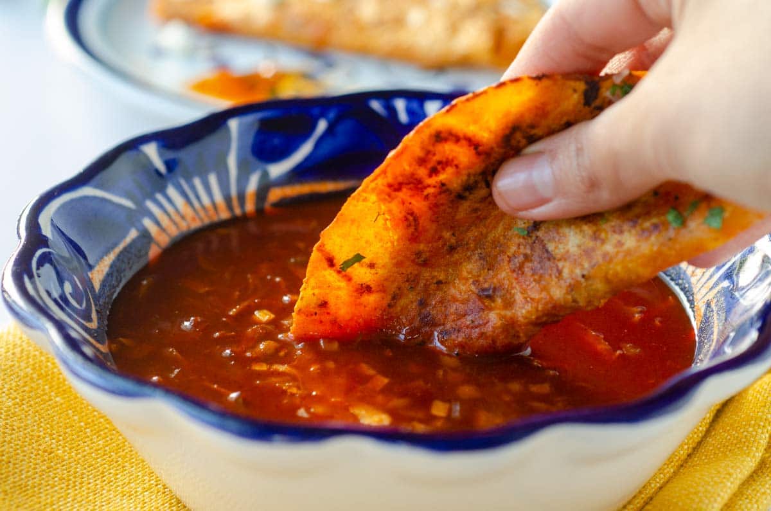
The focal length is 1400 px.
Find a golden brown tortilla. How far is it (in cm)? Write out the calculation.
Position in the image: (484, 251)
Edge pixels: (307, 277), (754, 212)
Size in the image = sqrt((754 - 307)^2 + (277 - 212)^2) = 452 px
Real size ≈ 12.0 cm
Distance from the camera = focal length * real size / size in the image = 1400 * 12.0 / 452 = 37.2 cm
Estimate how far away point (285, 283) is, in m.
0.424
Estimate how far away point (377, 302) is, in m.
0.392
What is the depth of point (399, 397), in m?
0.367
